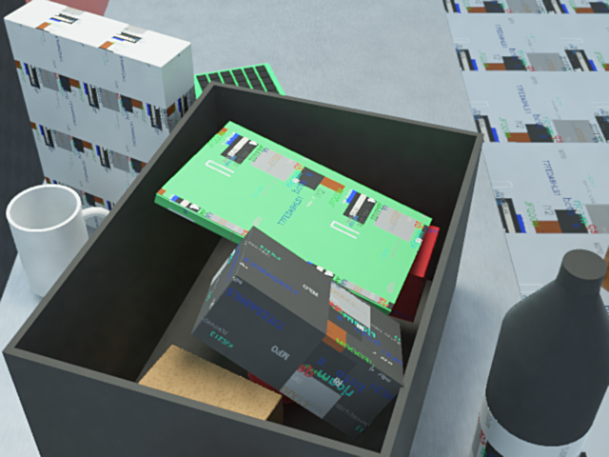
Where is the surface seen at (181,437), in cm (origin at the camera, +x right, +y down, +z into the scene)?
(-9.3, 15.7, 62.5)

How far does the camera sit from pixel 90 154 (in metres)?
0.968

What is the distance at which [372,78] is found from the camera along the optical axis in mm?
1325

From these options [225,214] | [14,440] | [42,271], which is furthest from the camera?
[42,271]

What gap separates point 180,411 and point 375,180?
403 mm

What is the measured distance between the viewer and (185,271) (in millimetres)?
946

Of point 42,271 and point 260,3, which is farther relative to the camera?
point 260,3

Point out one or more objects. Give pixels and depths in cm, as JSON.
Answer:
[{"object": "box", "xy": [303, 333], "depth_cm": 59.6}]

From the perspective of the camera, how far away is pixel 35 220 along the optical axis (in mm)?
976

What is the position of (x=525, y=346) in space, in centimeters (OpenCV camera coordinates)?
(16.1, 8.5, 60.5)

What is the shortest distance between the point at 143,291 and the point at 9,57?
4.235 feet

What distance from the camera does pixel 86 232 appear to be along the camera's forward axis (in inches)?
37.62

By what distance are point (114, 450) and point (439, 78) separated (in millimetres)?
859

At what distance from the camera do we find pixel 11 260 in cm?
195.1

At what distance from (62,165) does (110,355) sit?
305mm

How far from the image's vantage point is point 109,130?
924mm

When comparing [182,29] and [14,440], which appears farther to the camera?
[182,29]

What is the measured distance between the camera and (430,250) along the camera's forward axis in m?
0.816
